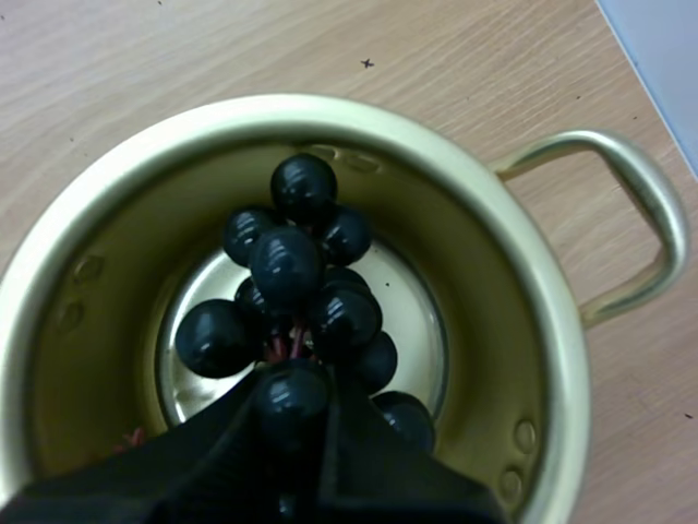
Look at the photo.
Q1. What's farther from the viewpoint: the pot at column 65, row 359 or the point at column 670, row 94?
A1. point at column 670, row 94

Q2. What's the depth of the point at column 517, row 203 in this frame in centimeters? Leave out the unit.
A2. 11.2

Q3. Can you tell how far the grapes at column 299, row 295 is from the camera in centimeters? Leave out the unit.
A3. 10.5

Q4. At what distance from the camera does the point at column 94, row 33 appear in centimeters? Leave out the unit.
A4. 18.5

